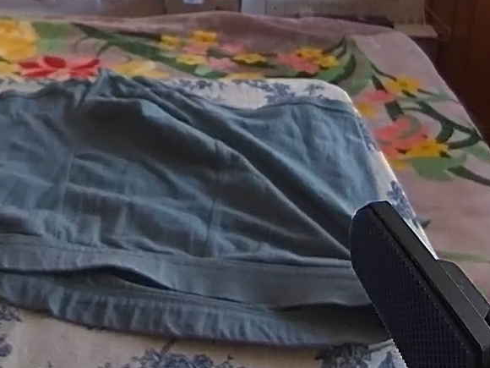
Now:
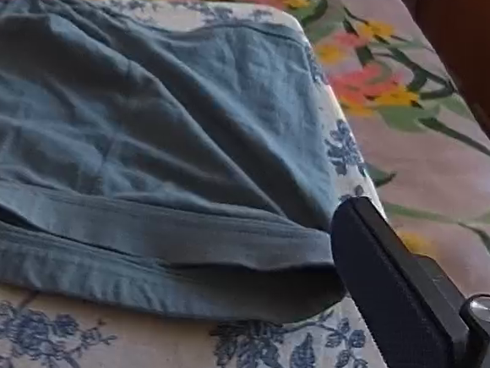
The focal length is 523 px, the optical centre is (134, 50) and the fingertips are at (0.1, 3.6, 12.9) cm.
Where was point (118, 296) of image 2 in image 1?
[244, 335]
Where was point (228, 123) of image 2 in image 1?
[306, 191]
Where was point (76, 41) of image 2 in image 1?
[168, 125]
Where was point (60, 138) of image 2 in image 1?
[168, 211]
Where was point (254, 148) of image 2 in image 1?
[331, 211]
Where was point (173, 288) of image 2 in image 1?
[284, 325]
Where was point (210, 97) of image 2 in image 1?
[288, 169]
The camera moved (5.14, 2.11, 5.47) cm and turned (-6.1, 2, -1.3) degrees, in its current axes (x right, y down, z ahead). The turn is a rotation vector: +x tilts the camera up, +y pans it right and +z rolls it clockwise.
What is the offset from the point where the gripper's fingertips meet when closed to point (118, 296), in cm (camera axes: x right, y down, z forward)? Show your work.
Same point in image 1: (244, 335)
Lens distortion: too large to triangulate
Estimated depth ≈ 19.7 cm
Right of the camera ≈ -0.6 cm
Down from the camera ≈ 10.1 cm
Offset = (right, down, depth) - fingertips = (-0.6, 10.1, 19.7) - (0.1, 3.6, 12.9) = (-0.7, 6.5, 6.8) cm
Between the fingers? no
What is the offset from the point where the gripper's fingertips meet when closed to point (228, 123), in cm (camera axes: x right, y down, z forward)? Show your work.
Same point in image 1: (306, 191)
Lens distortion: too large to triangulate
Estimated depth ≈ 29.5 cm
Right of the camera = (x - centre x) * depth / focal length = (228 - 134) * 29.5 / 523 = 5.3 cm
Down from the camera = (y - centre y) * depth / focal length = (123 - 50) * 29.5 / 523 = 4.1 cm
Offset = (right, down, depth) - fingertips = (5.3, 4.1, 29.5) - (0.1, 3.6, 12.9) = (5.2, 0.5, 16.6) cm
Between the fingers? no
